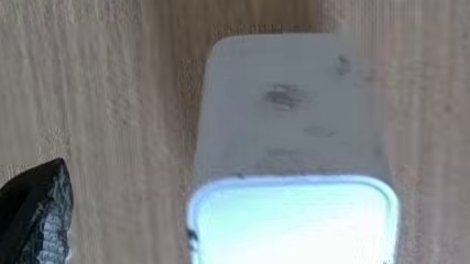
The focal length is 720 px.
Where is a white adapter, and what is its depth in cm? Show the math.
Pixel: (295, 207)
Edges: (189, 234), (396, 234)
Span in pixels = 396 - 189 = 207 px
Real span ≈ 2.8 cm
Depth = focal length × real span / span in pixels = 720 × 2.8 / 207 = 9.7 cm
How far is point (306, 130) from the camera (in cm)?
10.1
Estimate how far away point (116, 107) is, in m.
0.150
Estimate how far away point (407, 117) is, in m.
0.153
